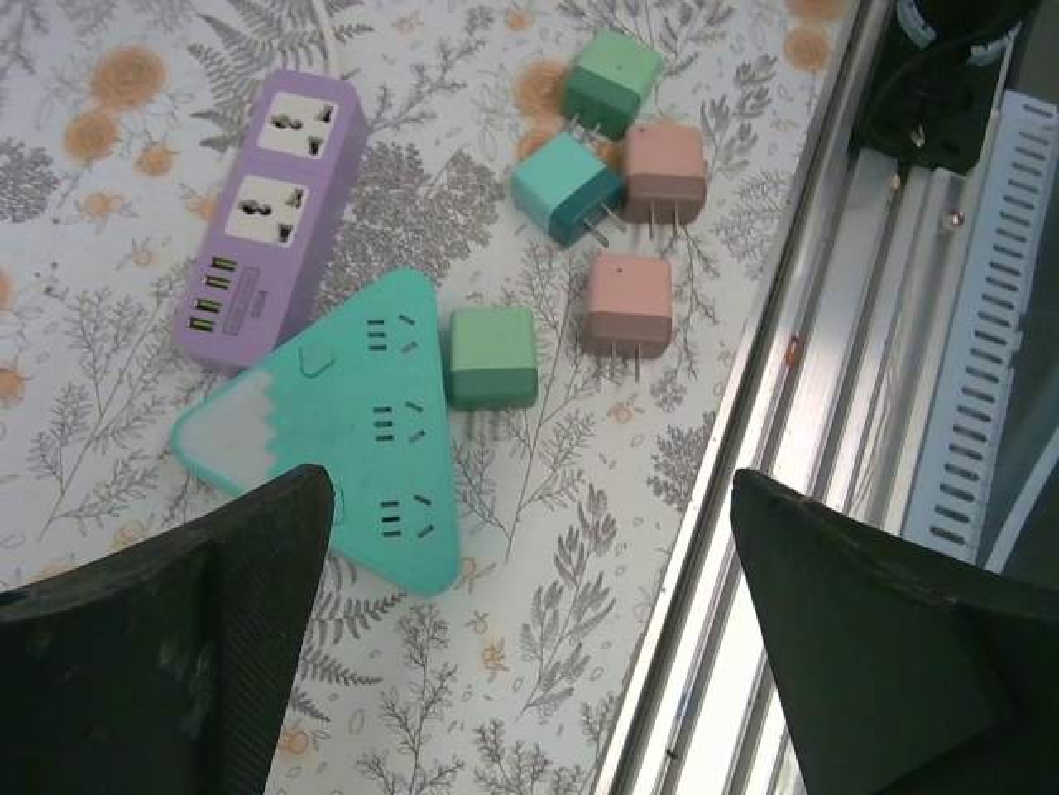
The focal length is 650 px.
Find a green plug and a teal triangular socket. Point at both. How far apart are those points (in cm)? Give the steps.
Green plug: pixel (495, 356), depth ≈ 30.5 cm
Teal triangular socket: pixel (340, 431), depth ≈ 28.3 cm
Difference in the image plane ≈ 7.5 cm
Depth difference = 30.5 - 28.3 = 2.2 cm
Distance = √(difference in the image plane² + depth difference²) = √(7.5² + 2.2²) = 7.8 cm
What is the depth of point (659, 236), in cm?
35.2
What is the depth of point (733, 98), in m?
0.38
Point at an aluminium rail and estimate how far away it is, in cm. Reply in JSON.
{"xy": [861, 332], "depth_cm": 34.5}
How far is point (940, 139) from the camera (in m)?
0.36
